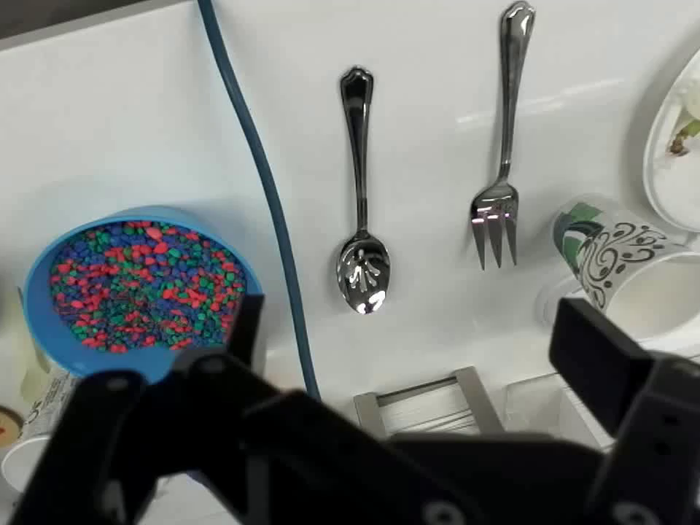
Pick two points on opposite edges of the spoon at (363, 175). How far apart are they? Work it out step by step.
Real size ≈ 20.8 cm
Edges: (363, 68), (363, 313)
Size in the image = 313 - 68 = 245 px
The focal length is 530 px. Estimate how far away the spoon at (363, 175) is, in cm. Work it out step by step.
Depth = focal length * real size / size in the image = 530 * 20.8 / 245 = 45.0 cm
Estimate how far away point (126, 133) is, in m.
0.387
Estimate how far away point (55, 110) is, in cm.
37.1
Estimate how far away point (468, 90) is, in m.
0.401
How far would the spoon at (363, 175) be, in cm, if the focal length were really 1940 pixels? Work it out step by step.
Depth = focal length * real size / size in the image = 1940 * 20.8 / 245 = 164.7 cm
